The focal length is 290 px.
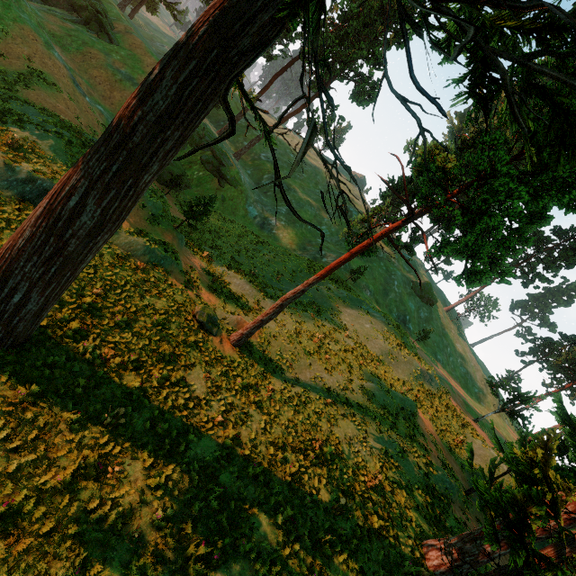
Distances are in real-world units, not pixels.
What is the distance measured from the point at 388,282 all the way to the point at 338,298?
71.2ft

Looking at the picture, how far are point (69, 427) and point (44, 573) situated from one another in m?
3.33

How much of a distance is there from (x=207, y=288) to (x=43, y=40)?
29.3 meters

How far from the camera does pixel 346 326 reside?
28.0 meters

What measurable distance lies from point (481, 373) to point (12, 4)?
3201 inches

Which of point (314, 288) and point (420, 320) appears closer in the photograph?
point (314, 288)

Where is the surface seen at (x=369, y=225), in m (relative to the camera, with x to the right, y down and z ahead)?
(2.27, -1.74, 8.02)

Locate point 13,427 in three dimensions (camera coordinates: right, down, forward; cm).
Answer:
(-706, 360, 742)

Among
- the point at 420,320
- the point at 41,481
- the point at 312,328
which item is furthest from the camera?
the point at 420,320

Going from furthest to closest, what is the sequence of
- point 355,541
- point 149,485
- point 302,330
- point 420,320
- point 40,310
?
point 420,320, point 302,330, point 355,541, point 40,310, point 149,485

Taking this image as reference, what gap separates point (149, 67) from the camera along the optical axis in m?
36.9

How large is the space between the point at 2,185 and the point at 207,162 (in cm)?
2684

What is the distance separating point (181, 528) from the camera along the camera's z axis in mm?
7480

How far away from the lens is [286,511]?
894cm

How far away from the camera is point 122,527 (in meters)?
6.97

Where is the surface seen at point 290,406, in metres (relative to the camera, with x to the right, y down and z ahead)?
(0.12, 6.08, 14.80)

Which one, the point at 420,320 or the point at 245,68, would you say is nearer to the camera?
the point at 245,68

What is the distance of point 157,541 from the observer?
7.05 meters

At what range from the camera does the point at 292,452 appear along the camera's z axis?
455 inches

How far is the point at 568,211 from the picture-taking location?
12.0 meters

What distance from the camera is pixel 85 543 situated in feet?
20.8

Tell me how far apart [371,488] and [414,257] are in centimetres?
6244
